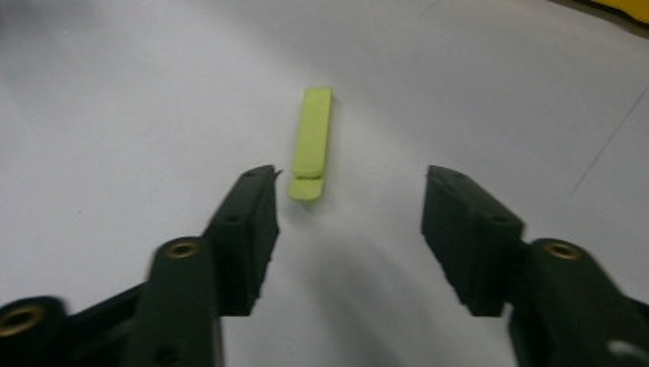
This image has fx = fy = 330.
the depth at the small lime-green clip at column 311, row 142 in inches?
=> The depth is 5.6in.
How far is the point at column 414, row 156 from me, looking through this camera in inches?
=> Its depth is about 5.8in.
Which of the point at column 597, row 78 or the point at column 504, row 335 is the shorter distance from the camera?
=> That's the point at column 504, row 335.
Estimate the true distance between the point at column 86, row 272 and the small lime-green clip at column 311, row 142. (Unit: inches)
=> Roughly 4.0in.
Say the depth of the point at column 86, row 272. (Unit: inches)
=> It's about 5.0in away.
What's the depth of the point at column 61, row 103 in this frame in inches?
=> Depth: 7.1in.
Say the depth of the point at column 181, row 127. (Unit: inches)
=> That's 6.5in.
